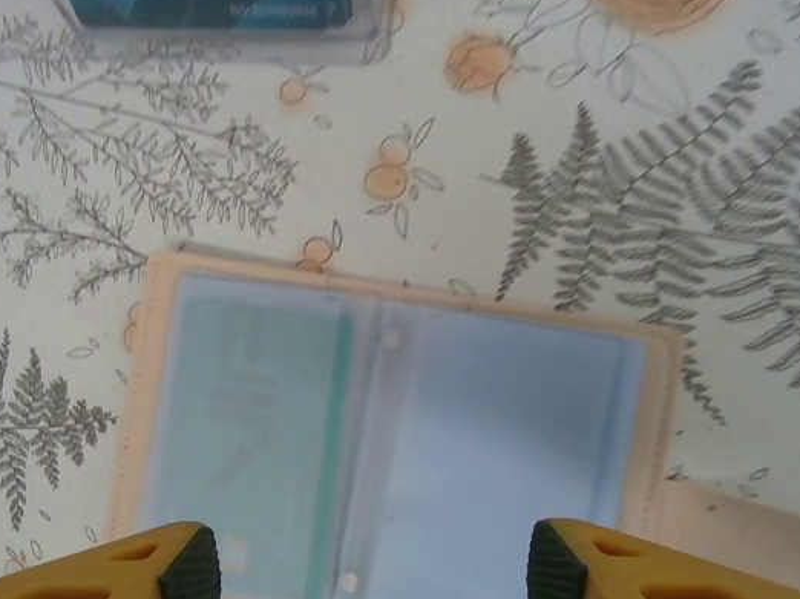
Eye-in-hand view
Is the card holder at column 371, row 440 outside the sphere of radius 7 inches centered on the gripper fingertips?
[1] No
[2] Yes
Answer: [1] No
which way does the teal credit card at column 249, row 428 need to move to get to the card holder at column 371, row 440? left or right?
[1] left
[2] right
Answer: [2] right
